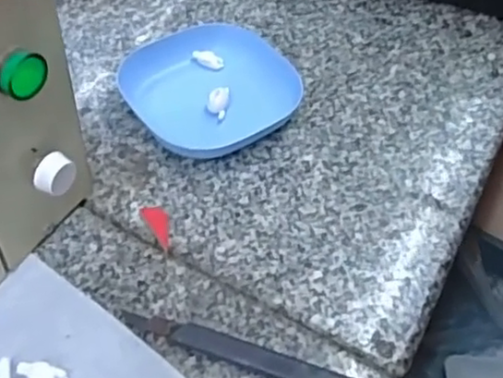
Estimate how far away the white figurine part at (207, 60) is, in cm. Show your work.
Endpoints: (193, 52), (223, 67)
Physical size ≈ 3.0 cm
Apparent size = √((223 − 193)² + (67 − 52)²) = 34 px
Focal length ≈ 650 px
Distance = focal length × physical size ÷ apparent size = 650 × 3.0 ÷ 34 = 57.4 cm
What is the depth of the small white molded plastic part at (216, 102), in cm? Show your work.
Endpoints: (226, 87), (218, 120)
Physical size ≈ 2.9 cm
Apparent size = √((226 − 218)² + (120 − 87)²) = 34 px
Distance = focal length × physical size ÷ apparent size = 650 × 2.9 ÷ 34 = 55.4 cm
